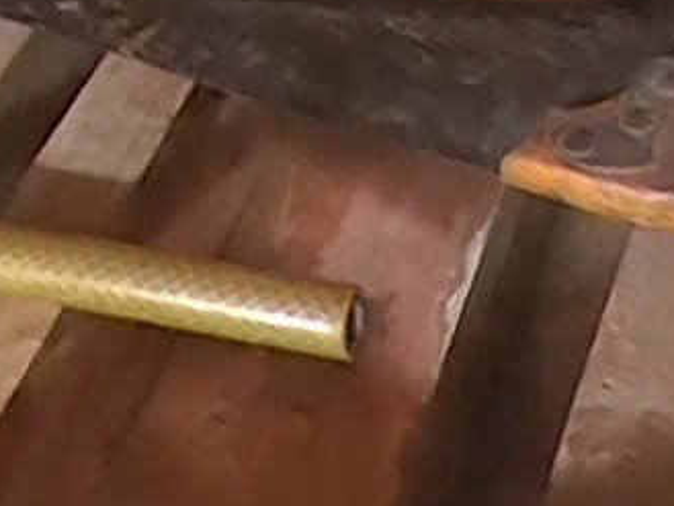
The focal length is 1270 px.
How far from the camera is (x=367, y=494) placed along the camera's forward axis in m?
0.483

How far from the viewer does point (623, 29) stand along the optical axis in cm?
51.8

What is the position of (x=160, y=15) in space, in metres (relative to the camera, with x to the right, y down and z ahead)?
(-0.078, -0.107, 0.584)

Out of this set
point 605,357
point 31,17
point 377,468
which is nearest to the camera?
point 605,357

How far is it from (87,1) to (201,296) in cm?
20.3

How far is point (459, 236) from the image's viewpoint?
1.790 ft

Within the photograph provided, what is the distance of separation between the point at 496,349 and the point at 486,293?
24 millimetres

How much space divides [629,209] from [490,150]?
6.3 cm

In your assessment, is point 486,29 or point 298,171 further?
point 298,171

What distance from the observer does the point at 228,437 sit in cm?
53.6

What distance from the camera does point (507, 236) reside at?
0.538 meters

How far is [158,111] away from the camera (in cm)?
54.8

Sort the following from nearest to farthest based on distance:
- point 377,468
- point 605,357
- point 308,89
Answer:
1. point 605,357
2. point 377,468
3. point 308,89

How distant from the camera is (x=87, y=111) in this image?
0.556m

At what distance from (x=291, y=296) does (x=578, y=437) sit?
111 millimetres

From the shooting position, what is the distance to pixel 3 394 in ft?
1.569

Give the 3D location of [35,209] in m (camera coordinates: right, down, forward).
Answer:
(-0.123, -0.018, 0.540)

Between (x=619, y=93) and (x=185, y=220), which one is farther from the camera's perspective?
(x=185, y=220)

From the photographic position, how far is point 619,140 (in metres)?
0.464

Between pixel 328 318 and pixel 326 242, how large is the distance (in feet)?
0.457

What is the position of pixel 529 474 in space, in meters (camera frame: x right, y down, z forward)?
(0.078, 0.090, 0.510)

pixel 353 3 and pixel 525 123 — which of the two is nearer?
pixel 525 123
